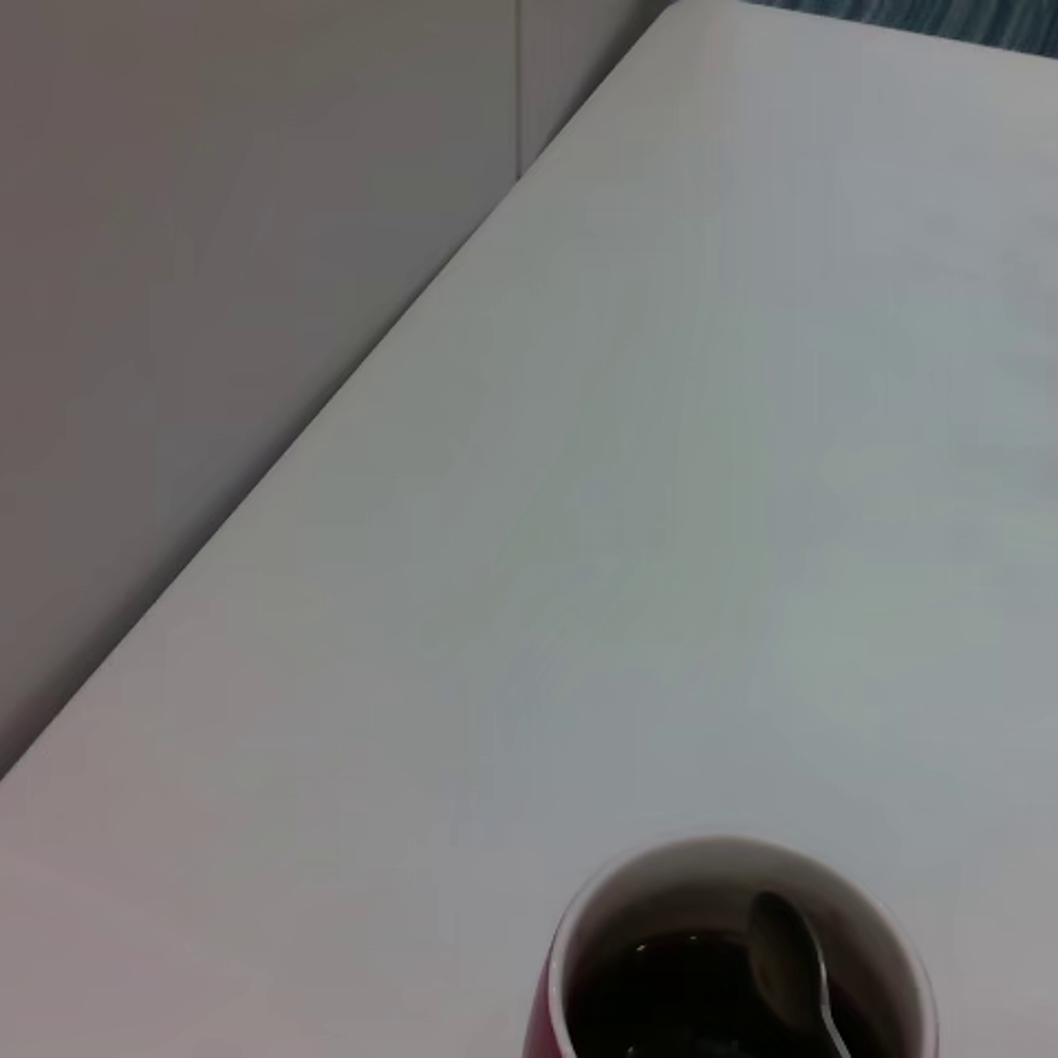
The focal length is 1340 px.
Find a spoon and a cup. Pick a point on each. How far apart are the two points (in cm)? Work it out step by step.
Spoon: at (790, 962), depth ≈ 30.8 cm
Cup: at (576, 955), depth ≈ 30.0 cm
Offset in the image plane ≈ 4.9 cm
Depth offset = 30.8 - 30.0 = 0.8 cm
Distance = sqrt(offset in the image plane^2 + depth offset^2) = sqrt(4.9^2 + 0.8^2) = 5.0 cm
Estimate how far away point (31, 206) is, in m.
0.36
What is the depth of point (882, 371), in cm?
54.5
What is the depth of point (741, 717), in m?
0.43
